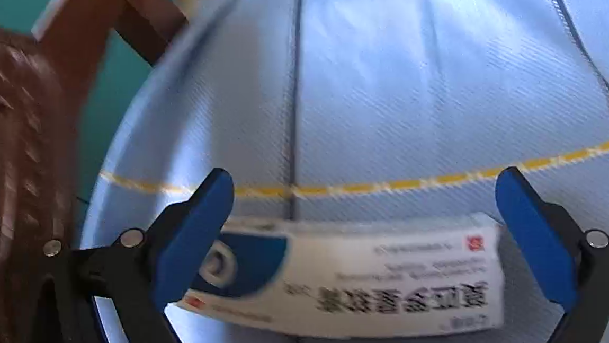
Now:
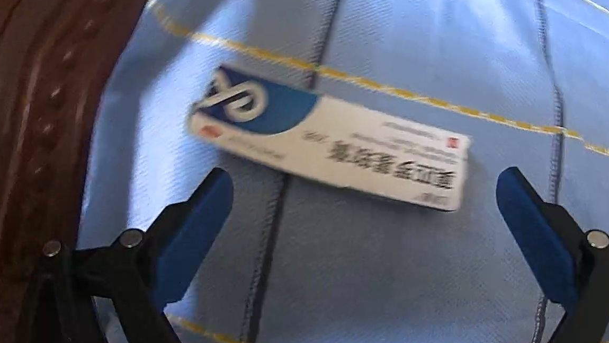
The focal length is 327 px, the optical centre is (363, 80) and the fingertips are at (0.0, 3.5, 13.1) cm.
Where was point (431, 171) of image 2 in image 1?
[454, 291]
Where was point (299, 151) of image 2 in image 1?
[288, 309]
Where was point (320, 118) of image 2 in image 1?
[295, 266]
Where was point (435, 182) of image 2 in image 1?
[462, 302]
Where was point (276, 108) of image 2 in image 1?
[246, 266]
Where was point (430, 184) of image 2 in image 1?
[456, 306]
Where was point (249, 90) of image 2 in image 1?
[215, 251]
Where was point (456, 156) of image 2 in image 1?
[483, 260]
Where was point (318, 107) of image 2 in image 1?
[291, 253]
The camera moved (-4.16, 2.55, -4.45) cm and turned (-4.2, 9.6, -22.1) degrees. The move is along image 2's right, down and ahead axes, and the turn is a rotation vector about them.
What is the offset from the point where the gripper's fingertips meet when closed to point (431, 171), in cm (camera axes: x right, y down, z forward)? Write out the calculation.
Match in image 1: (454, 291)
Lens distortion: noticeable, but triangulation still works here
Corrected for the turn = (454, 291) rotated by (4.2, -9.6, 22.1) degrees = (320, 264)
Parallax in x = 320 - 431 = -111 px
Pixels from centre = 320 - 363 = -43 px
Depth = (focal length * move right - pixels from centre * move ahead) / parallax = (327 * (-4.16) - (-43) * (-4.45)) / (-111) = (-1360.32 - 191.35) / (-111) = -1551.67 / (-111) = 14.0 cm
Right of the camera ≈ 3.0 cm
Down from the camera ≈ 4.1 cm
From the fingertips = (right, down, depth) - fingertips = (3.0, 4.1, 14.0) - (0.0, 3.5, 13.1) = (3.0, 0.6, 0.9) cm
Between the fingers? maybe
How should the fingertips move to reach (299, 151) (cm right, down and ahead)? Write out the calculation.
Match in image 1: (288, 309)
Lens distortion: too large to triangulate
Depth ≈ 13.8 cm
Right of the camera = (x - centre x) * depth / focal length = (299 - 363) * 13.8 / 327 = -2.7 cm
Down from the camera = (y - centre y) * depth / focal length = (151 - 80) * 13.8 / 327 = 3.0 cm
From the fingertips = (right, down, depth) - fingertips = (-2.7, 3.0, 13.8) - (0.0, 3.5, 13.1) = (-2.7, -0.5, 0.7) cm
Between the fingers? maybe
